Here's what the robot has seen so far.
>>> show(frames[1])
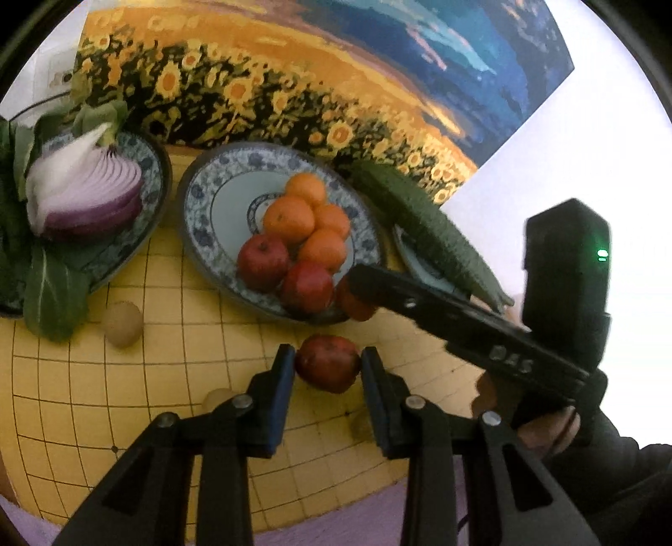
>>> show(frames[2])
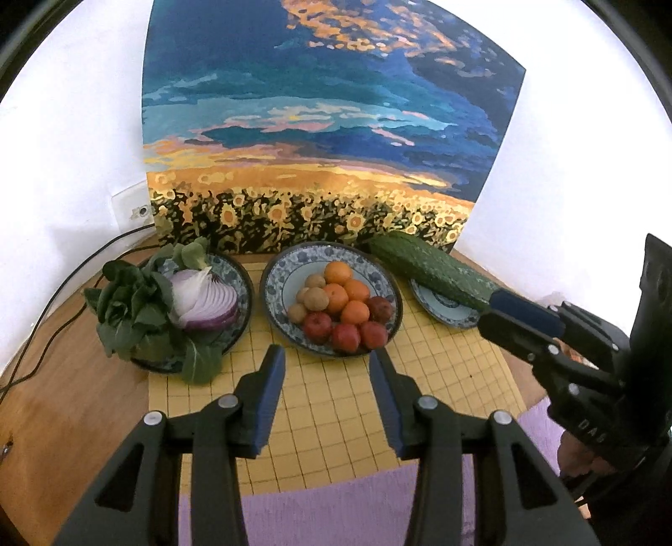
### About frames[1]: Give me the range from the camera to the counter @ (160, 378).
10.8 centimetres

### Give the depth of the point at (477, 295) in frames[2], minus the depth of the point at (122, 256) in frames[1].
21.9 centimetres

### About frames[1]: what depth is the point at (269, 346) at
15.2 centimetres

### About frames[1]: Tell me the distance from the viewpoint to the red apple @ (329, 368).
11.5 centimetres

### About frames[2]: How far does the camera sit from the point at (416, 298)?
36.0 centimetres

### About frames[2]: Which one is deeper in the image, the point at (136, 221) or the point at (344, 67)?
the point at (136, 221)

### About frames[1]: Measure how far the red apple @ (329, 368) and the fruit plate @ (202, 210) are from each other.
13.2 centimetres

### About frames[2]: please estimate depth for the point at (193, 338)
21.7 centimetres

